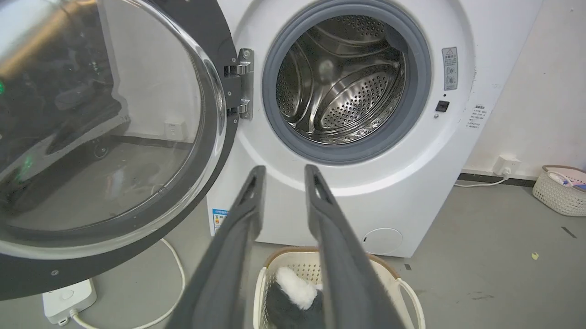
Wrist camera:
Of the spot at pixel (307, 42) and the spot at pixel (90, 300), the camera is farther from the spot at pixel (307, 42).
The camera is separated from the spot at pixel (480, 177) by 111cm.
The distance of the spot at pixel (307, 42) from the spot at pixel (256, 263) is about 69cm.
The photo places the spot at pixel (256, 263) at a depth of 62cm.
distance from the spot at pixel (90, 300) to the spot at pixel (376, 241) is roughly 72cm
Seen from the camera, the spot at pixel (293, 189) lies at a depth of 55cm.
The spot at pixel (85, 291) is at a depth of 49cm.
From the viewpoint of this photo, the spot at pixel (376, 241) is 63cm away.
